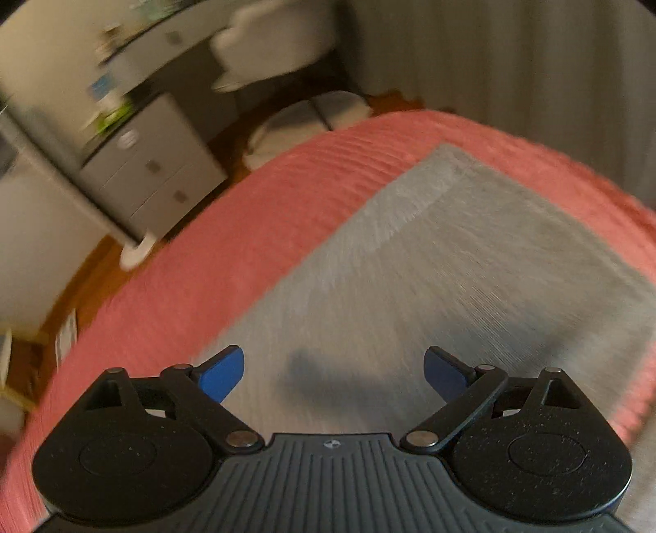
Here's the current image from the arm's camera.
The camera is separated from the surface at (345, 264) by 8.5 in.
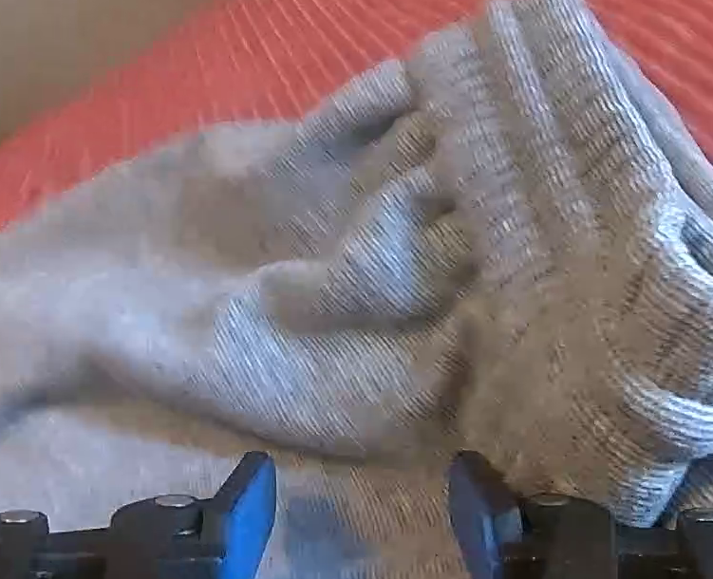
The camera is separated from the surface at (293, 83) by 15.6 in.
